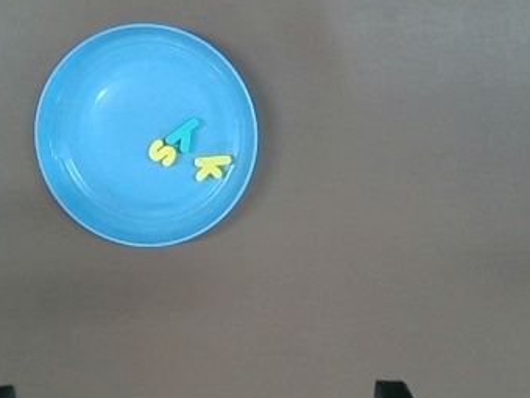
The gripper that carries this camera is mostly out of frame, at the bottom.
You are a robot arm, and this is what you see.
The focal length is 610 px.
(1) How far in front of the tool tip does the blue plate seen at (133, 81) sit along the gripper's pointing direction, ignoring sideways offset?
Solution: Roughly 15.4in
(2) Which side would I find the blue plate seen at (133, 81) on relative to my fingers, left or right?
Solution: Left
